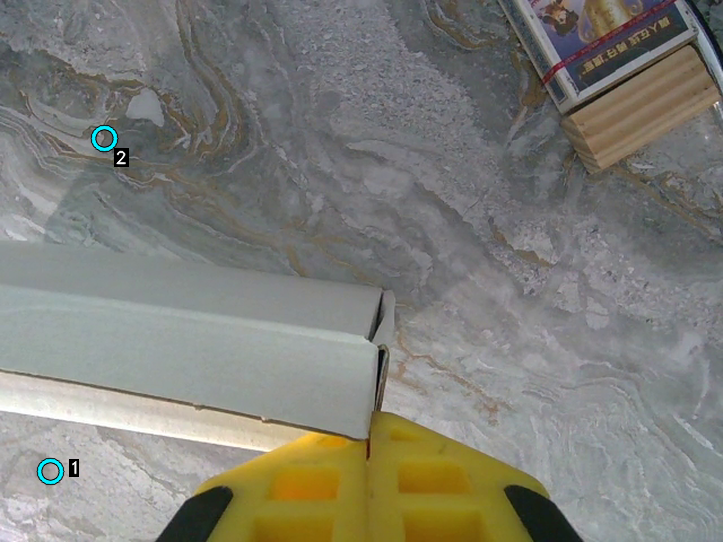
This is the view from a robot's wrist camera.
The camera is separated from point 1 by 25.1 centimetres.
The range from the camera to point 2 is 23.5 centimetres.
